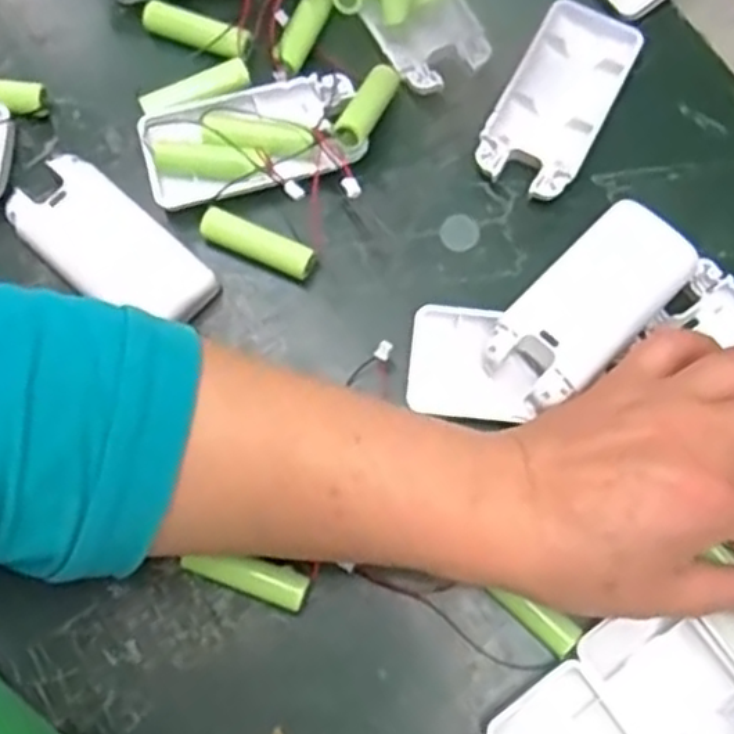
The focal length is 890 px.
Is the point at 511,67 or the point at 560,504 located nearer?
the point at 560,504

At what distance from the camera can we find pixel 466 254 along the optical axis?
15.26 inches

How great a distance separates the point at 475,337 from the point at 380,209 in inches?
2.87

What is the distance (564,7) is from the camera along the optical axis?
396 mm

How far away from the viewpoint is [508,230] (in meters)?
0.387

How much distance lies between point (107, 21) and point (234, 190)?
115 mm

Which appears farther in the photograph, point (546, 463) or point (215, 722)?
point (215, 722)

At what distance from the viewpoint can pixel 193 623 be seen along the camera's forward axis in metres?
0.355

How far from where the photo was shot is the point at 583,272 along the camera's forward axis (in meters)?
0.356

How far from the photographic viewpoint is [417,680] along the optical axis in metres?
0.345

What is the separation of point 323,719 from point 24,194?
0.817 feet

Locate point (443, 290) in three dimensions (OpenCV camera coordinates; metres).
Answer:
(0.033, -0.033, 0.384)

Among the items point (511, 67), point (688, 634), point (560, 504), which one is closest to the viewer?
point (560, 504)

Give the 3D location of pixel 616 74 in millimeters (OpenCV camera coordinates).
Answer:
(112, -131, 393)

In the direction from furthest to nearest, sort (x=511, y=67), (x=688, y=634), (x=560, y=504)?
(x=511, y=67) > (x=688, y=634) > (x=560, y=504)

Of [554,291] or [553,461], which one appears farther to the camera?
[554,291]

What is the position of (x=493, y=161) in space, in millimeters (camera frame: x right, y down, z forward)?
(55, -89, 384)

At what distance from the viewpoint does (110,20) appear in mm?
422

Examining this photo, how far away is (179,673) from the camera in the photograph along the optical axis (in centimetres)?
35.1

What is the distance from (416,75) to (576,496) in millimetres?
203

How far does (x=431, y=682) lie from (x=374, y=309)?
152 millimetres

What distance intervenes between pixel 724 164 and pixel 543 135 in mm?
84

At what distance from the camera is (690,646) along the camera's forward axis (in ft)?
1.130
